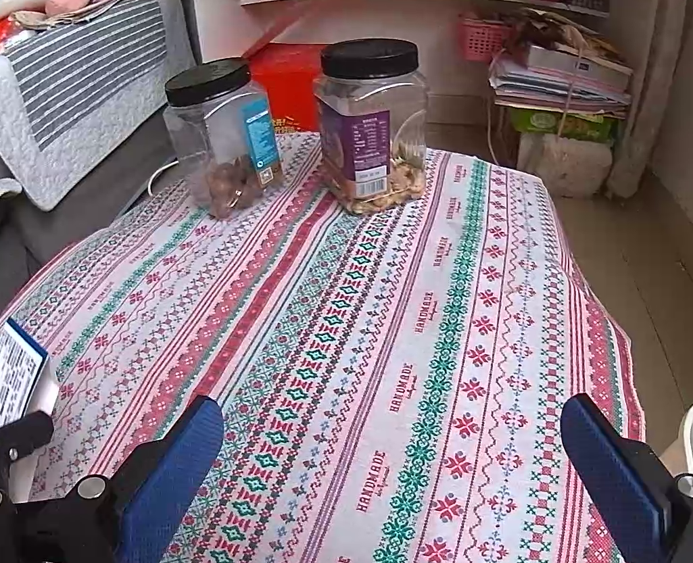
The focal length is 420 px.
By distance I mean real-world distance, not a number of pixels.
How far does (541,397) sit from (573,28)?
83.0 cm

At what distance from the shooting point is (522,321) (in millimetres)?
308

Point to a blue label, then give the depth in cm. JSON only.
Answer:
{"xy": [260, 136], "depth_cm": 42.4}

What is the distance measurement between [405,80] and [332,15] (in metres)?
0.918

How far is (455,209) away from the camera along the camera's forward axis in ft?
1.368

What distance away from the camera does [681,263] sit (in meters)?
0.693

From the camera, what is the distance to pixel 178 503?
80 mm

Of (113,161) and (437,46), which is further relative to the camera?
(437,46)

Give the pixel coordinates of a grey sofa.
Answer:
[55,92]

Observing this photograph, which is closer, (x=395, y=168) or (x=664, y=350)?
(x=395, y=168)

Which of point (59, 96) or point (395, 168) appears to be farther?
point (59, 96)

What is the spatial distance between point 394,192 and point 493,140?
2.141 ft

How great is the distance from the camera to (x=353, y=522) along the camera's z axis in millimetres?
214

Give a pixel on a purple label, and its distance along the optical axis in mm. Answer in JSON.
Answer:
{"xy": [376, 120], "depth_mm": 361}

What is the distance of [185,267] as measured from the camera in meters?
0.395

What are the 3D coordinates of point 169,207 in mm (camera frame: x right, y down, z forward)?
(-232, -95, 501)

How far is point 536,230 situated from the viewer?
38.6 cm

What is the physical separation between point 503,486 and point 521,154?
85.1 cm

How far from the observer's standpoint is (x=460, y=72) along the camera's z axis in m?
1.114

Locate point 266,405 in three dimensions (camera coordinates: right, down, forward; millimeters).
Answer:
(-57, 86, 278)
